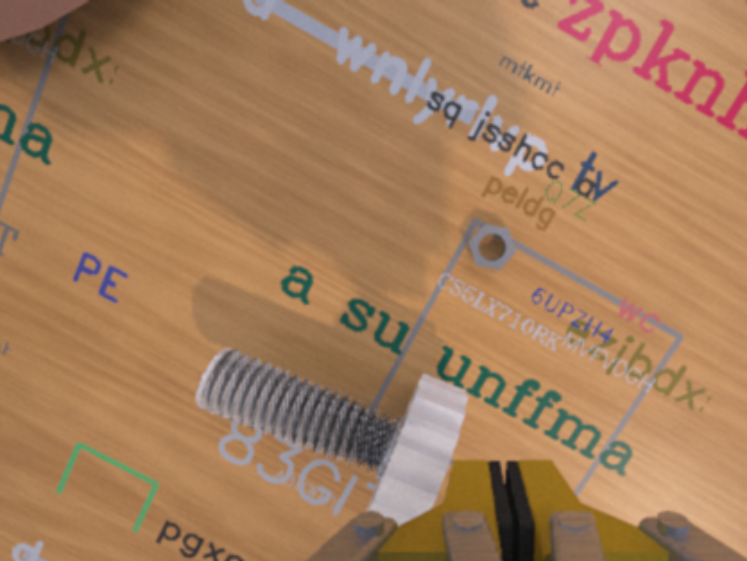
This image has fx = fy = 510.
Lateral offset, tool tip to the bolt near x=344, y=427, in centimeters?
left by 4.1 centimeters
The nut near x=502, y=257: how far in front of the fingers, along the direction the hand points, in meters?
0.060 meters
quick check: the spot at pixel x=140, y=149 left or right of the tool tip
left
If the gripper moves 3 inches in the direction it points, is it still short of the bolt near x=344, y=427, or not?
no
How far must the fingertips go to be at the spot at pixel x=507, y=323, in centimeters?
7.2 centimeters
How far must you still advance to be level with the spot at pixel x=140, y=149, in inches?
2.8 inches
